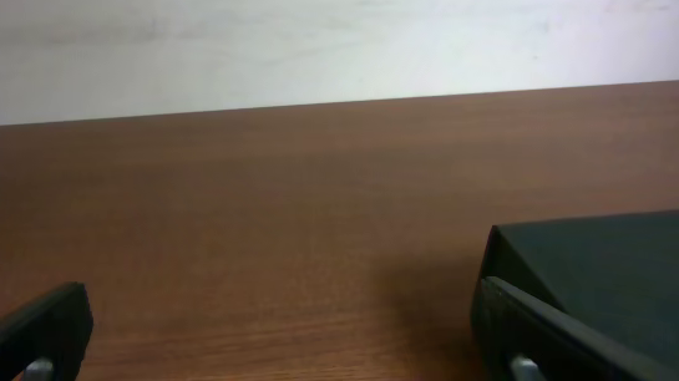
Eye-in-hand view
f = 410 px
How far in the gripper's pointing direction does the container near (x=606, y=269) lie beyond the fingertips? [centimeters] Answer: 9.4 cm
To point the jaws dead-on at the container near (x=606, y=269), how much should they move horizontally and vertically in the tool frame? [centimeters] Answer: 17.1 cm right, then 7.4 cm down
